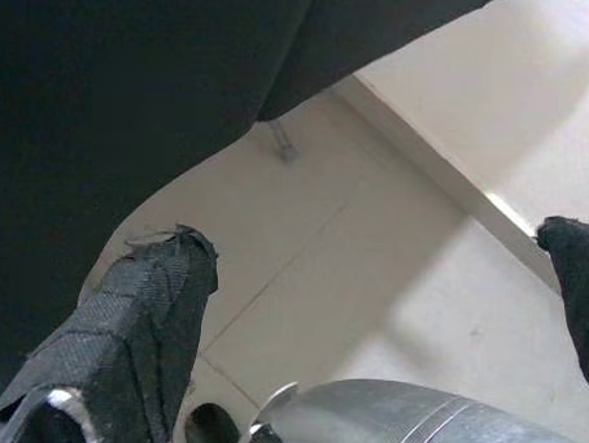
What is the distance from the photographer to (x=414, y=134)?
3.410ft

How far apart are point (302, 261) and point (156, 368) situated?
82.3 centimetres

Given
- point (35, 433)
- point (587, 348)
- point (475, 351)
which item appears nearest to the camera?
point (35, 433)

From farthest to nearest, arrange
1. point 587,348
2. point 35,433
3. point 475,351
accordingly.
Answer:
1. point 475,351
2. point 587,348
3. point 35,433

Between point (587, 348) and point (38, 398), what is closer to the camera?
point (38, 398)

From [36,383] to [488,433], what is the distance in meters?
0.259

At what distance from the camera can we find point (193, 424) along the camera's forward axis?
779 millimetres

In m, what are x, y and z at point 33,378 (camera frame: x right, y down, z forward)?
(-0.031, 0.019, 0.067)

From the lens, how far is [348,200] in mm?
984

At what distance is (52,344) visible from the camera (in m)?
0.071

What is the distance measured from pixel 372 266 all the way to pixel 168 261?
0.870 meters

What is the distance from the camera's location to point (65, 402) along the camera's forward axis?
0.064m

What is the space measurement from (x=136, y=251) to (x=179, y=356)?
0.064 ft

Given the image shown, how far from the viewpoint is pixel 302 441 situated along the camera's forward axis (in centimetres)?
38.0

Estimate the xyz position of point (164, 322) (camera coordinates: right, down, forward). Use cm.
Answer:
(-1.9, 1.5, 8.1)

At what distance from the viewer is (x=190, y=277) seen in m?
0.093

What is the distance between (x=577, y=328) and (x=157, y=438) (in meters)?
0.072

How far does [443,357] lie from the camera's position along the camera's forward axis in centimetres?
90.9

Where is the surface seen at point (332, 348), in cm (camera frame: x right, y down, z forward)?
(6.3, 20.6, 86.2)

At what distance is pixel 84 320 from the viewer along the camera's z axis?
0.074 metres

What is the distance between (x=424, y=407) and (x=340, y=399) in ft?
0.241

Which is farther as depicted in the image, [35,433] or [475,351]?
[475,351]
